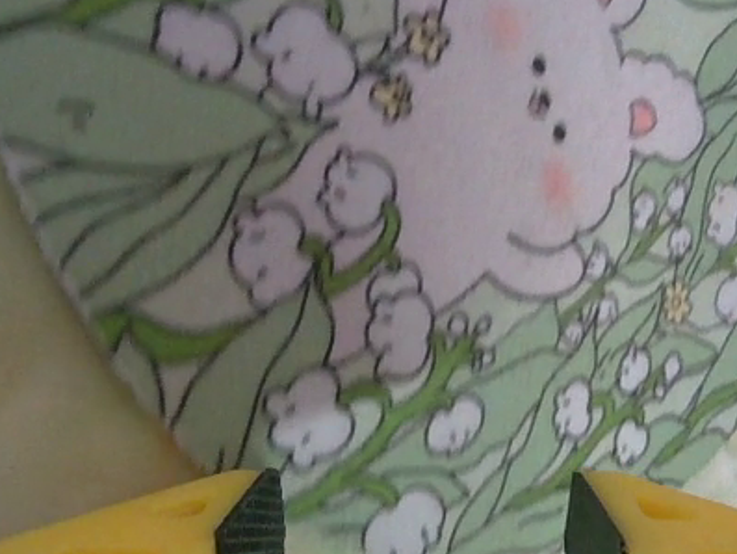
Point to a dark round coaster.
not visible

How far is pixel 181,4 to pixel 45,369, in millimeters? Just the number.
44

what is the distance from camera to pixel 728,396 minus the distance to pixel 453,0
I need it in millimeters. Just the number.
46

Depth comparison between pixel 689,212 and the floral bear coaster at pixel 452,121: which is farther?
pixel 689,212

